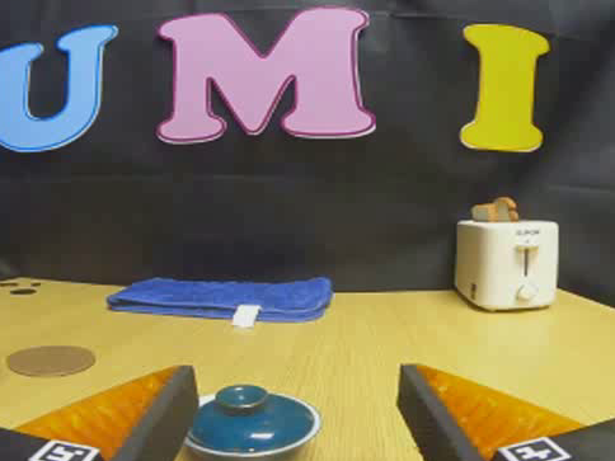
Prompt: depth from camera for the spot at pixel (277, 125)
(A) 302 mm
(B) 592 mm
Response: B

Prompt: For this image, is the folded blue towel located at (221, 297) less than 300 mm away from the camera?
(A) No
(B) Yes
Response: A

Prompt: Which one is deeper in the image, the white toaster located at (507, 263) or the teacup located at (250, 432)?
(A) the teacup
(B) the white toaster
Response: B

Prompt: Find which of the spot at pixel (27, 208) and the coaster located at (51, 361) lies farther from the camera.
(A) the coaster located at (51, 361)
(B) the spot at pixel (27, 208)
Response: B

